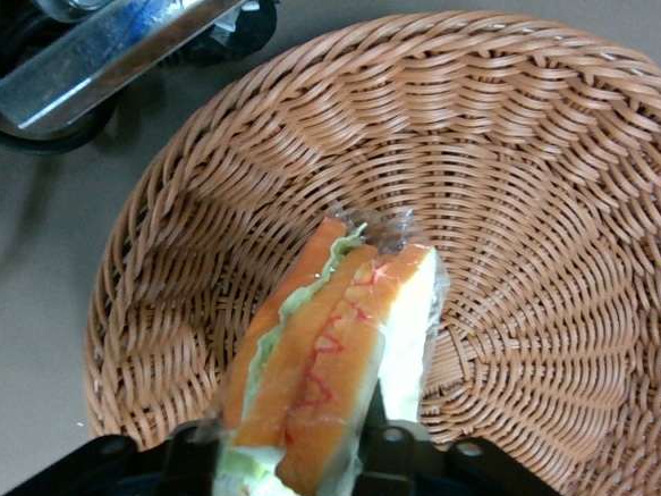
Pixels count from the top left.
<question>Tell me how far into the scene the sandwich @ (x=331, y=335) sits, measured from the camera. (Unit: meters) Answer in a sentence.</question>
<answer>In camera coordinates, the sandwich @ (x=331, y=335) has a depth of 0.136 m.</answer>
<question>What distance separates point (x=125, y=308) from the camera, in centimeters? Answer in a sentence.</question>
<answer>Relative to the camera, point (x=125, y=308) sits at a depth of 17.1 cm.</answer>
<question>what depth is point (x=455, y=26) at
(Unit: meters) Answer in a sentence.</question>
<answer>Point (x=455, y=26) has a depth from the camera of 0.158 m.</answer>
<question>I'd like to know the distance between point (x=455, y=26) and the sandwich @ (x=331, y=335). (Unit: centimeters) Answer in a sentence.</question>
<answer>A straight line from point (x=455, y=26) to the sandwich @ (x=331, y=335) would be 11.8 cm long.</answer>
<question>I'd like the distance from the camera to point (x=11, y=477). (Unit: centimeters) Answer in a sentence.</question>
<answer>From where the picture was taken, point (x=11, y=477) is about 24.0 cm away.</answer>
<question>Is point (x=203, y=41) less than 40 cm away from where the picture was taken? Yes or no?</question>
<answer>Yes.</answer>
